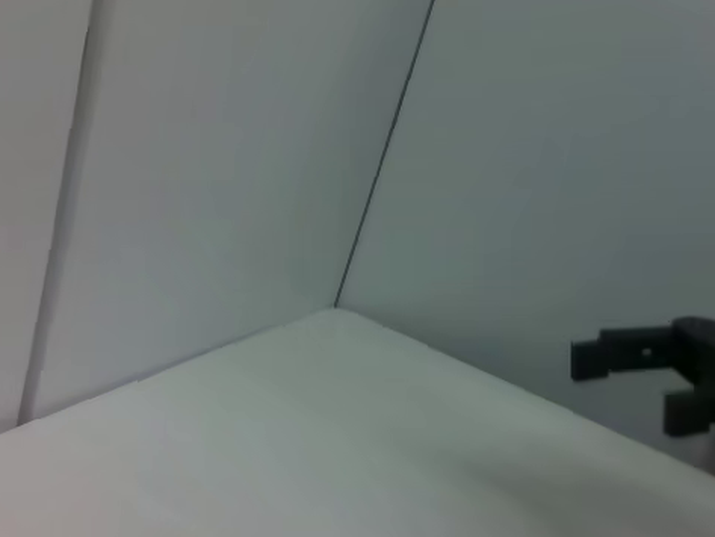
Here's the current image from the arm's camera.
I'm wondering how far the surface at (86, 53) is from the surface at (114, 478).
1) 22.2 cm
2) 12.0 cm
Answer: 1
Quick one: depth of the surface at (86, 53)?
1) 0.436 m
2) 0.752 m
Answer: 1
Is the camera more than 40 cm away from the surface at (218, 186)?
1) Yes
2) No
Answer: 1
